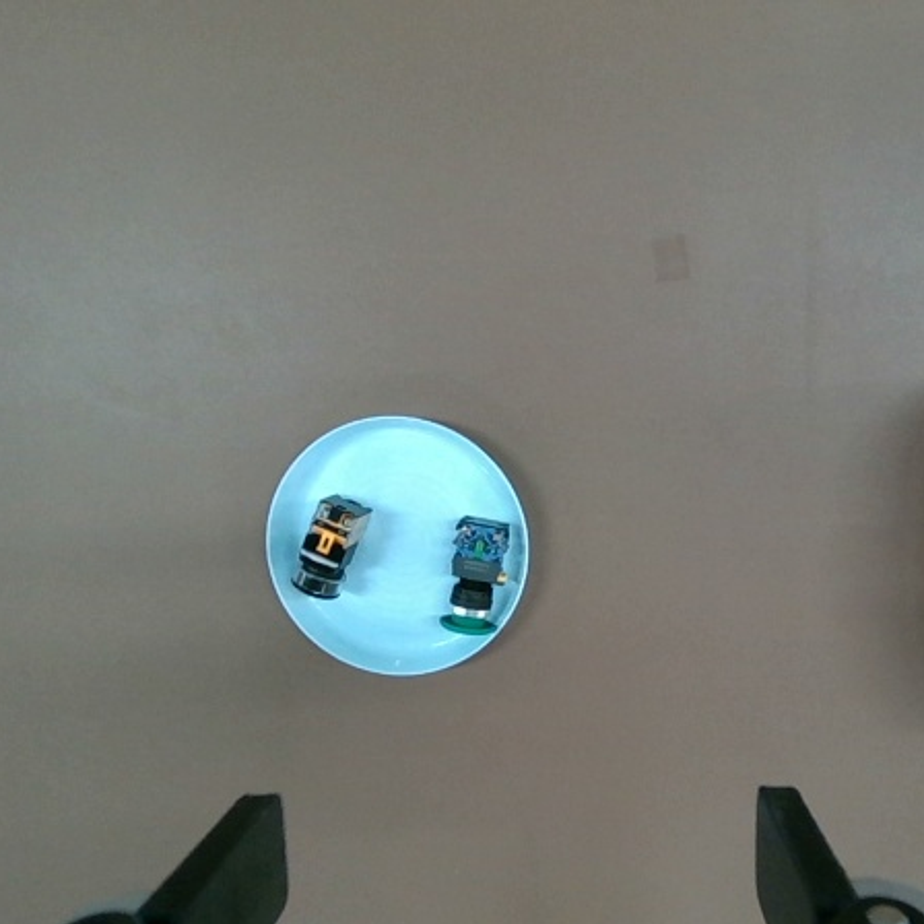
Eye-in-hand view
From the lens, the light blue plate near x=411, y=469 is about 57 centimetres away.
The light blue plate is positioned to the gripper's left.
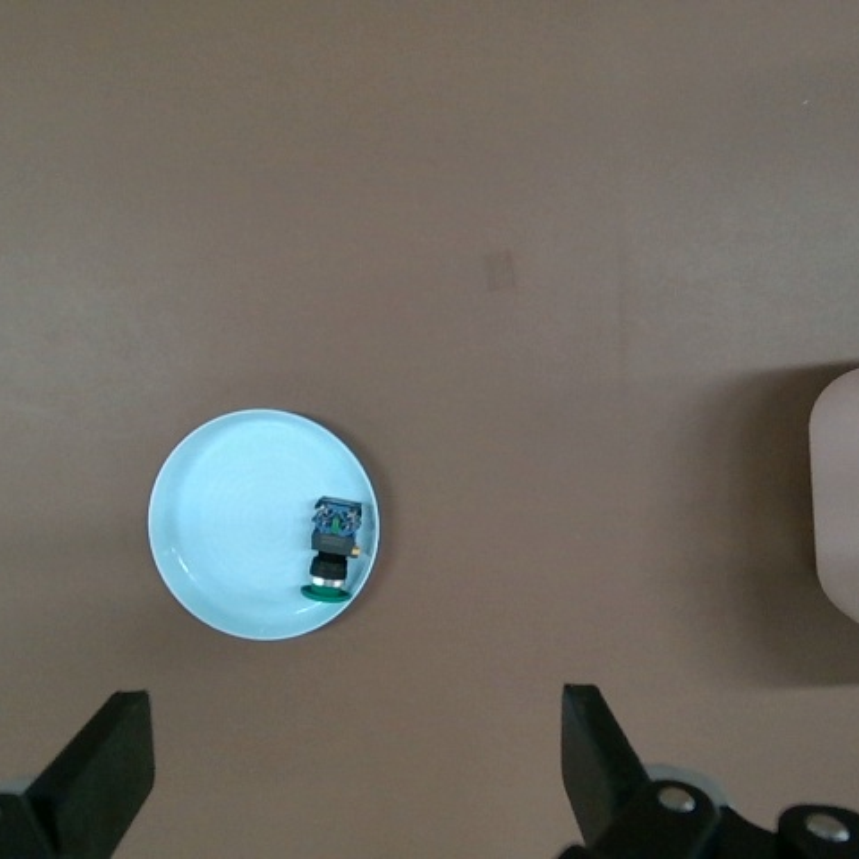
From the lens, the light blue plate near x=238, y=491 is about 56 centimetres away.
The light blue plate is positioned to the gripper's left.
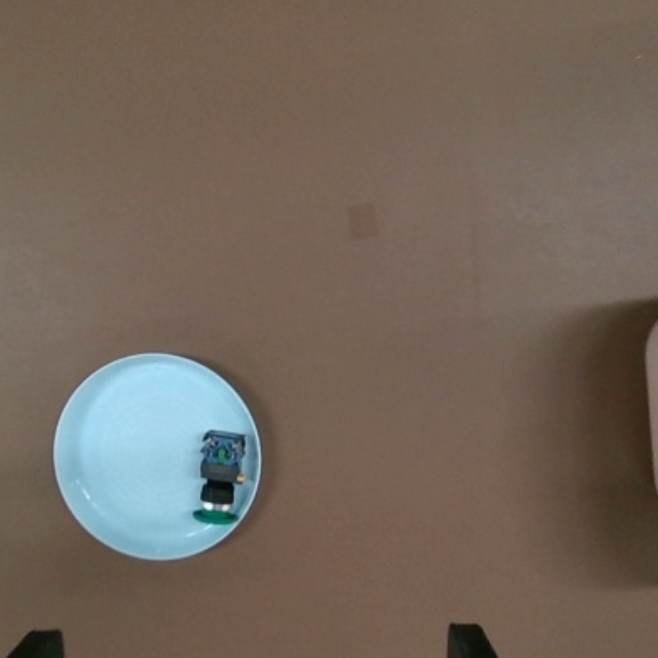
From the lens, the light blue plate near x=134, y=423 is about 58 centimetres away.
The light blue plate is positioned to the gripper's left.
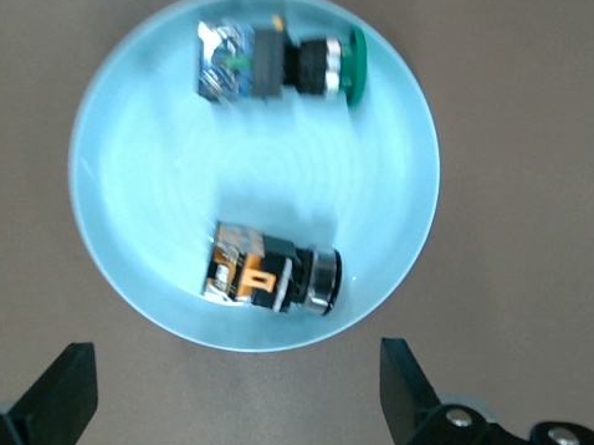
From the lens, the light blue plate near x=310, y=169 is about 26 centimetres away.
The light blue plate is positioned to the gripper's right.
